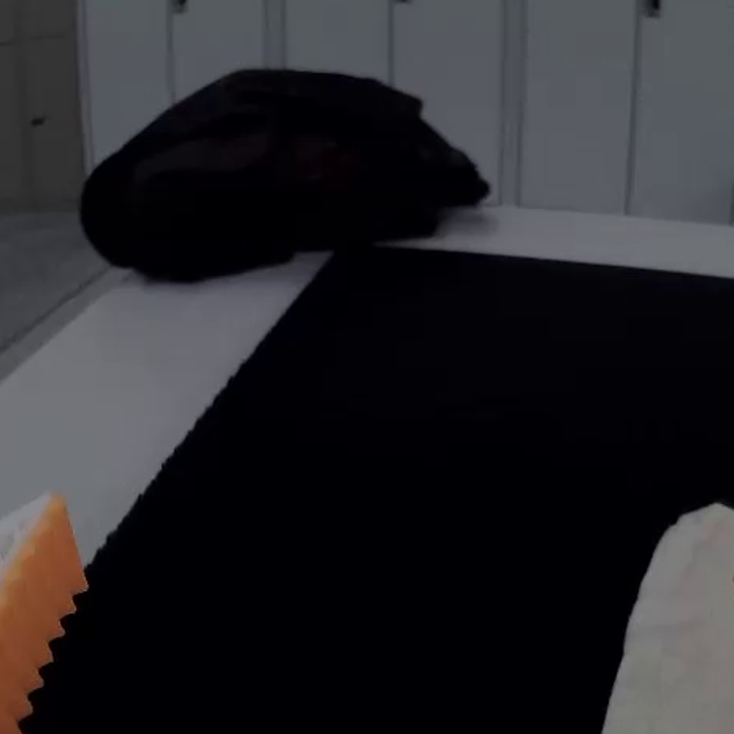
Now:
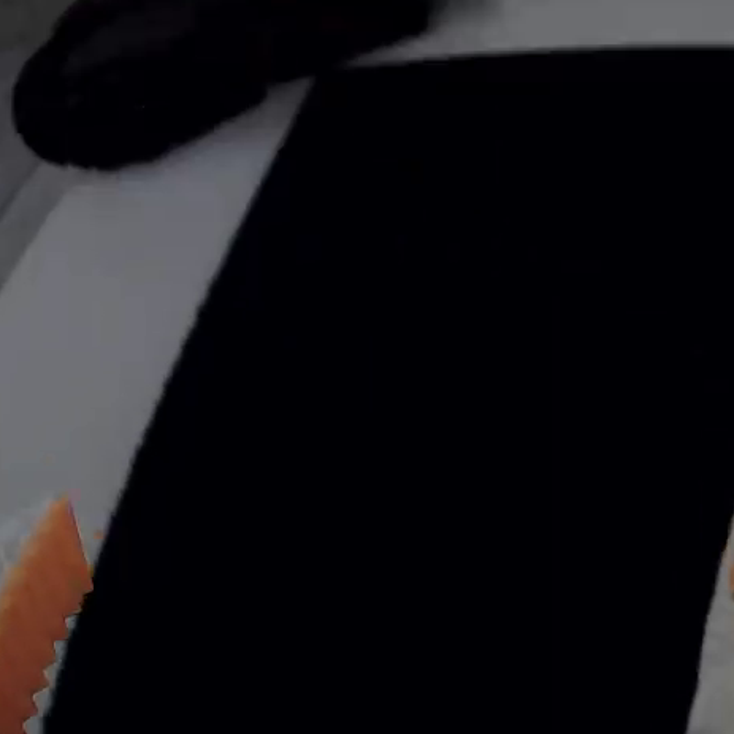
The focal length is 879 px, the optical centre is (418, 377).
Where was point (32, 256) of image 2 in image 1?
[74, 322]
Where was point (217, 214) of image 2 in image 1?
[245, 324]
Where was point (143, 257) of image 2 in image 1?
[177, 339]
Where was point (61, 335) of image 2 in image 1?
[97, 374]
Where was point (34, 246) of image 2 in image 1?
[75, 317]
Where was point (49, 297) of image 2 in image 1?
[89, 350]
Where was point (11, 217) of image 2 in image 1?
out of view
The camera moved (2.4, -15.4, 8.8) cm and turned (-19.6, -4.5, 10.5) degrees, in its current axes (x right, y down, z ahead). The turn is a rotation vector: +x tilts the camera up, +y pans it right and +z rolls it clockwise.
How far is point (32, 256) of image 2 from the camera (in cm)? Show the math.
Same point in image 1: (74, 322)
Lens distortion: too large to triangulate
Depth by eye ≈ 64.4 cm
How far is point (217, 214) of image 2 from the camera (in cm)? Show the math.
Same point in image 1: (245, 324)
Lens distortion: too large to triangulate
Depth by eye ≈ 61.7 cm
